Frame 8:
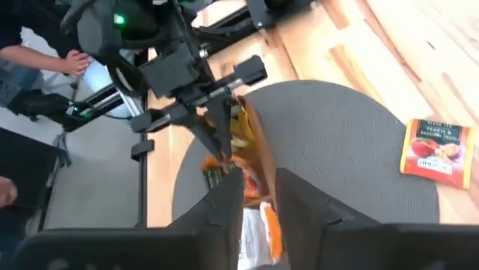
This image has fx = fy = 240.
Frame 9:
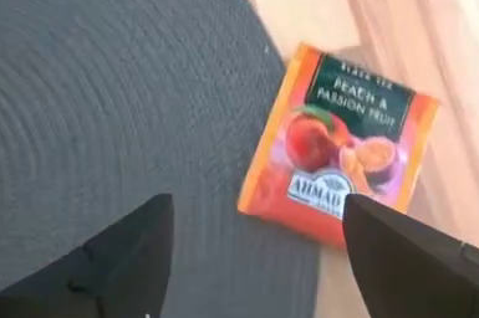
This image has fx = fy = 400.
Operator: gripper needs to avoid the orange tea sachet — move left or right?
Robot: left
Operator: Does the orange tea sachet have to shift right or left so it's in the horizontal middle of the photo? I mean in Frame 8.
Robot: left
